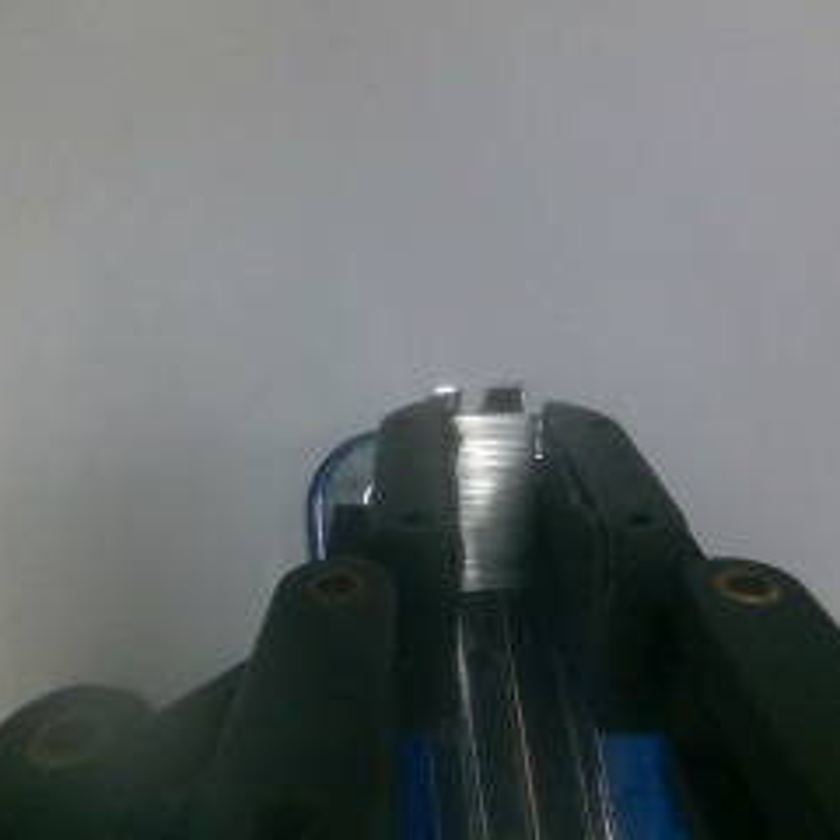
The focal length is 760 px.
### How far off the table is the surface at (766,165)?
Around 0 mm

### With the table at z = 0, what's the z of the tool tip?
Around 37 mm

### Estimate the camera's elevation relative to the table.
Around 144 mm

